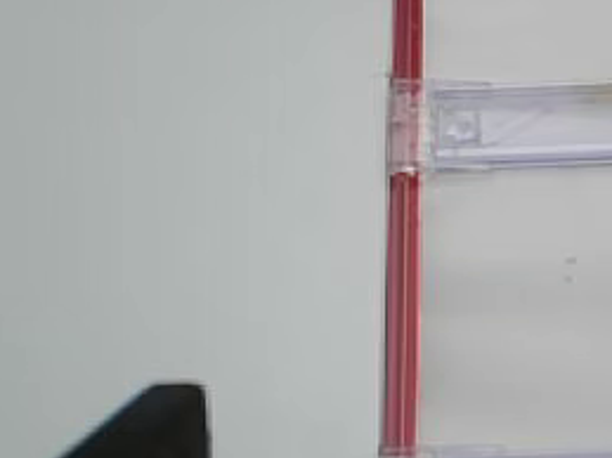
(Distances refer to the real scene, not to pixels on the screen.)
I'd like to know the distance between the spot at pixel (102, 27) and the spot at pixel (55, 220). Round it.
3 inches
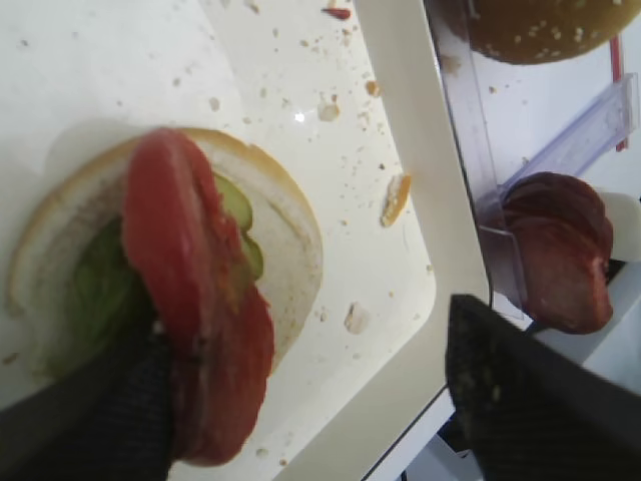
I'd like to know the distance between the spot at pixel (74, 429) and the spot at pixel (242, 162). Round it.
4 inches
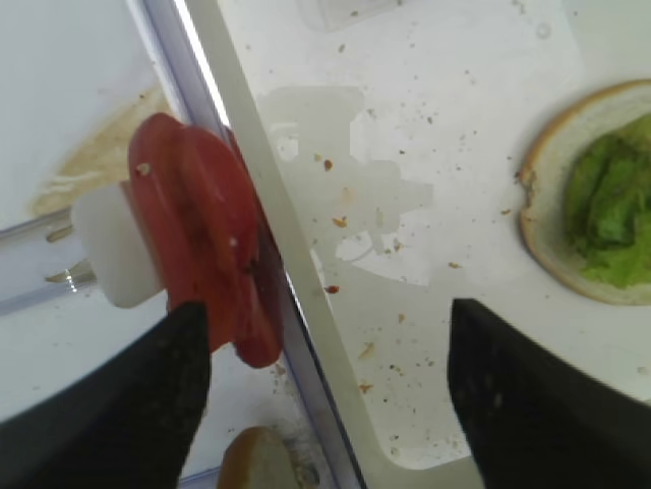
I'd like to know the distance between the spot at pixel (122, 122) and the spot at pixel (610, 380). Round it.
9 inches
